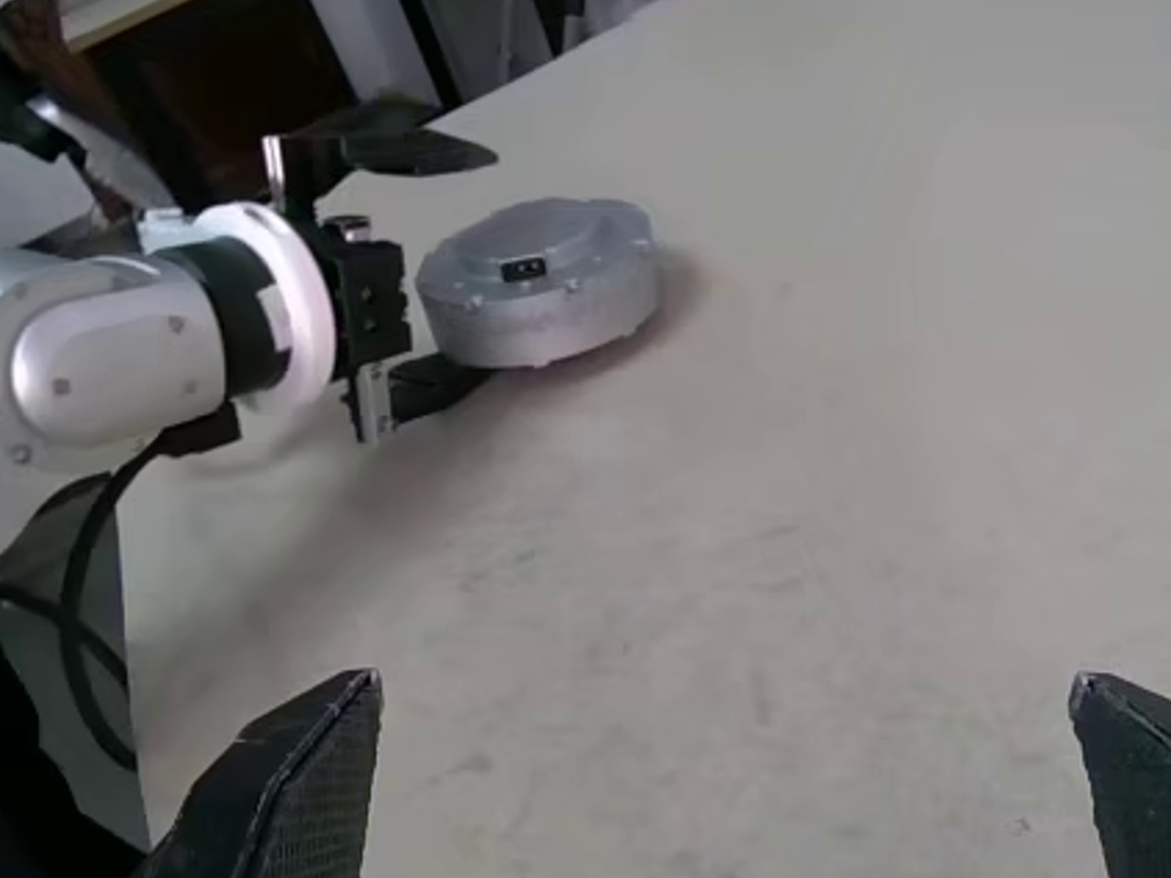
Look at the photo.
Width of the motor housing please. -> 3.3 inches.
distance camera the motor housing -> 14.7 inches.
